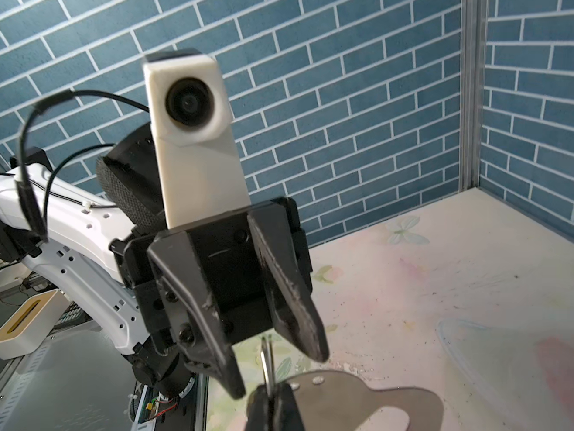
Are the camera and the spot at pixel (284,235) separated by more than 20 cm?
no
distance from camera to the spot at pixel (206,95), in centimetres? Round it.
12 cm
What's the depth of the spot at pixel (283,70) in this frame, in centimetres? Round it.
63 cm
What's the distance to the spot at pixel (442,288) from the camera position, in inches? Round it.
22 in
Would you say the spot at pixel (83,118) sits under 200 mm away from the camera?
no
